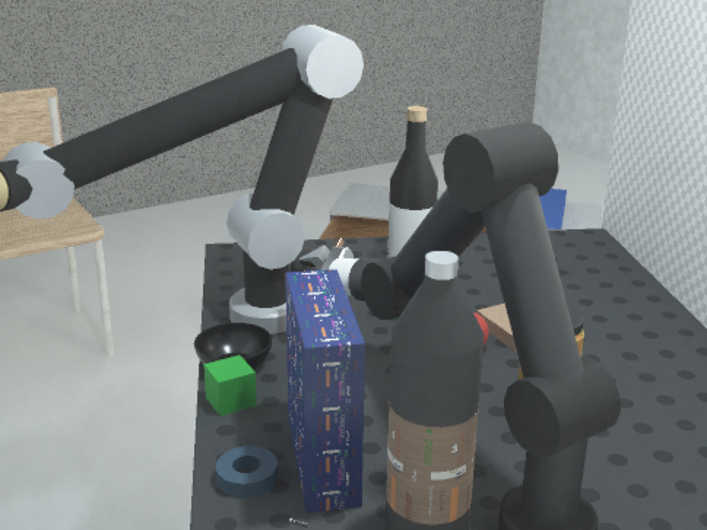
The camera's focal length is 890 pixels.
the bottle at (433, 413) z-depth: 0.839 meters.
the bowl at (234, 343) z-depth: 1.272 meters.
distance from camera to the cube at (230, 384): 1.120 meters.
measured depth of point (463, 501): 0.898 meters.
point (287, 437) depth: 1.091 meters.
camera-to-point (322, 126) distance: 1.256 meters.
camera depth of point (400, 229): 1.399 meters.
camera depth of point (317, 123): 1.244 meters.
